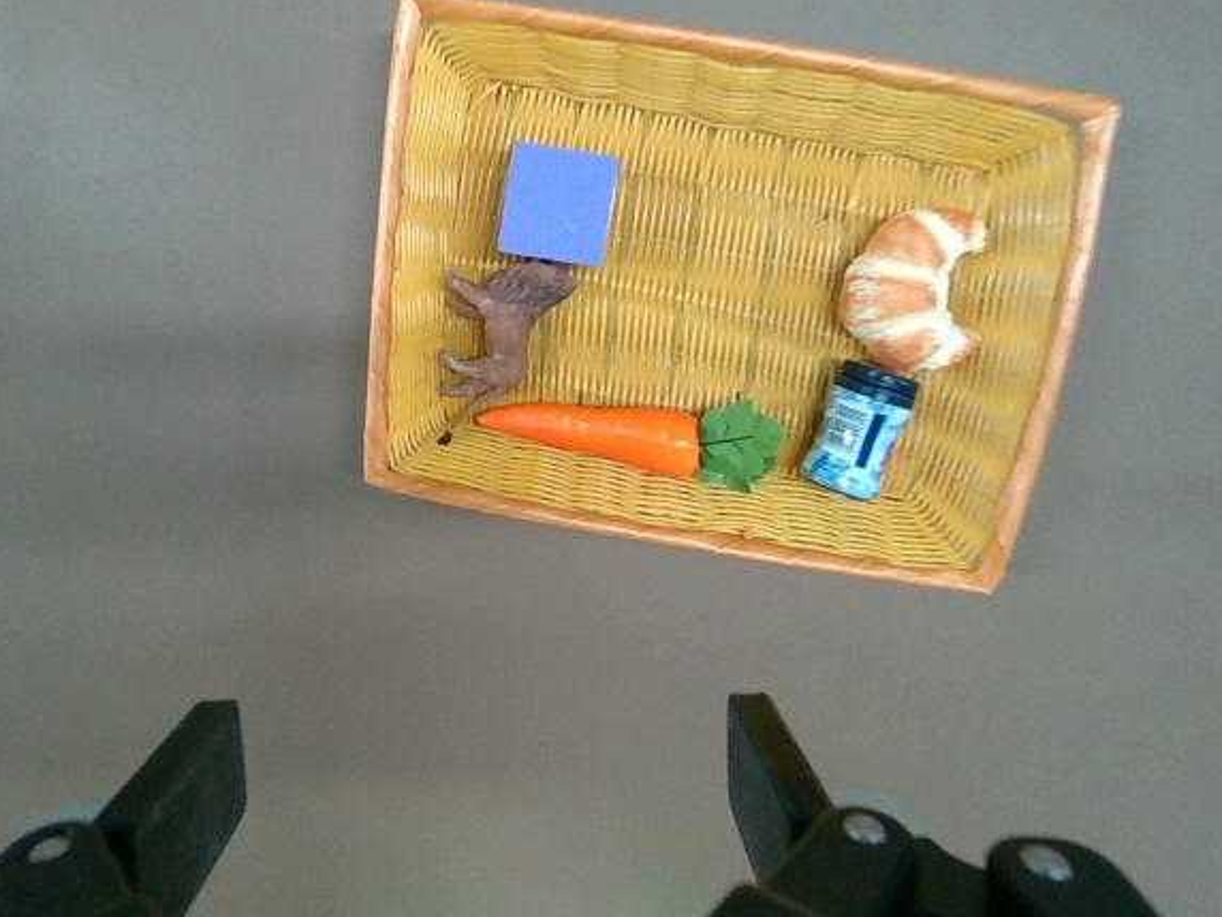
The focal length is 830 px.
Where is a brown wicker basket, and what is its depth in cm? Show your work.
Location: (763, 152)
Edge pixels: (378, 240), (1068, 348)
Size in the image = √((1068 − 378)² + (348 − 240)²) = 698 px
Physical size ≈ 39.3 cm
Depth = focal length × physical size ÷ size in the image = 830 × 39.3 ÷ 698 = 46.7 cm
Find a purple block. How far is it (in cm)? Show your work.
Location: (560, 189)
Edge pixels: (549, 260), (567, 150)
Size in the image = √((567 − 549)² + (260 − 150)²) = 111 px
Physical size ≈ 6.1 cm
Depth = focal length × physical size ÷ size in the image = 830 × 6.1 ÷ 111 = 45.6 cm
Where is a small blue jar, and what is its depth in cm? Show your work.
Location: (868, 413)
Edge pixels: (837, 490), (883, 371)
Size in the image = √((883 − 837)² + (490 − 371)²) = 128 px
Physical size ≈ 7.7 cm
Depth = focal length × physical size ÷ size in the image = 830 × 7.7 ÷ 128 = 49.9 cm
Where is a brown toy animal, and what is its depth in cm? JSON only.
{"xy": [522, 291], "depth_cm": 50.5}
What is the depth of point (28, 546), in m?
0.59
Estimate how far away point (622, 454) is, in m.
0.53
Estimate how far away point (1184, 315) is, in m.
0.51
